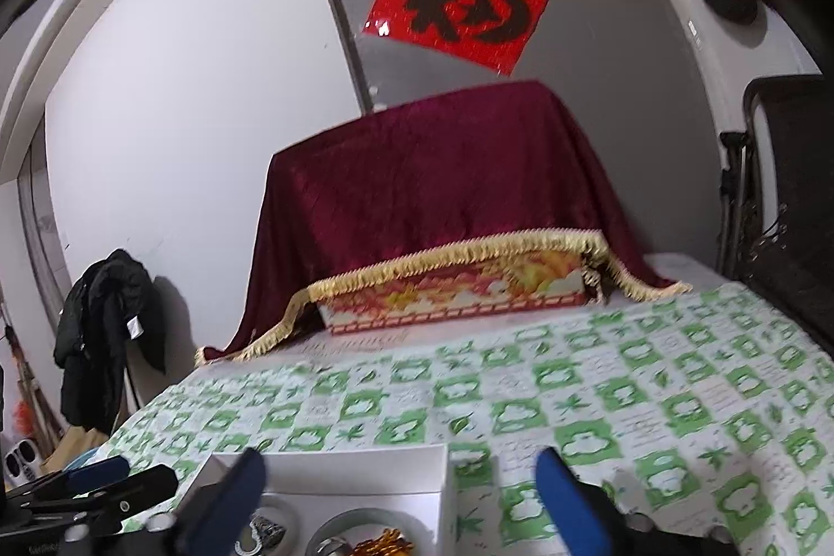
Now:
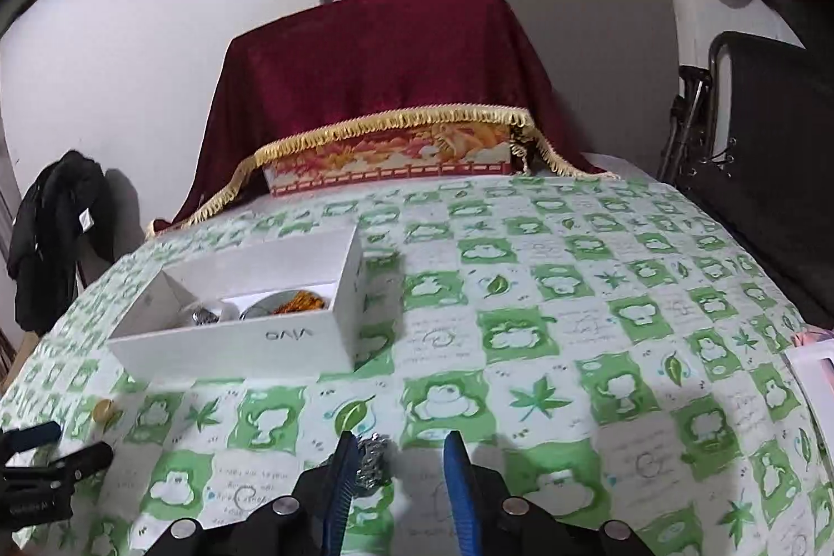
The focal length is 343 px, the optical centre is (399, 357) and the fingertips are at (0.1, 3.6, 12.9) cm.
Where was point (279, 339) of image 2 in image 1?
out of view
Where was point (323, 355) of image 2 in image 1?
out of view
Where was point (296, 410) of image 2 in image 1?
out of view
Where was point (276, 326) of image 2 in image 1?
out of view
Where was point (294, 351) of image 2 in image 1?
out of view
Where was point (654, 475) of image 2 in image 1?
out of view
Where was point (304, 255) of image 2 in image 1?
[384, 470]
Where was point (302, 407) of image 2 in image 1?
out of view
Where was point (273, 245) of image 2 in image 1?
[347, 456]
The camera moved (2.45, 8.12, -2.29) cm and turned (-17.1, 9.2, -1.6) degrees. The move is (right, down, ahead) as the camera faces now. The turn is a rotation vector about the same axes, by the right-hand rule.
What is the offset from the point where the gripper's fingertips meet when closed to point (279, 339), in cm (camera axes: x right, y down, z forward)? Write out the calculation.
Match in image 1: out of view, so can't triangulate
Depth ≈ 17.2 cm
Right of the camera ≈ -6.3 cm
Down from the camera ≈ -0.9 cm
Offset = (right, down, depth) - fingertips = (-6.3, -0.9, 17.2) - (0.1, 3.6, 12.9) = (-6.4, -4.5, 4.3) cm
Would the fingertips close on that exact spot? no
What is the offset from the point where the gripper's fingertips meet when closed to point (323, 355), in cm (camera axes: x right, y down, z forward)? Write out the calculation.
Match in image 1: out of view, so can't triangulate
Depth ≈ 18.0 cm
Right of the camera = (x - centre x) * depth / focal length = (323 - 399) * 18.0 / 343 = -4.0 cm
Down from the camera = (y - centre y) * depth / focal length = (355 - 357) * 18.0 / 343 = -0.1 cm
Offset = (right, down, depth) - fingertips = (-4.0, -0.1, 18.0) - (0.1, 3.6, 12.9) = (-4.1, -3.7, 5.1) cm
Would the fingertips close on that exact spot? no
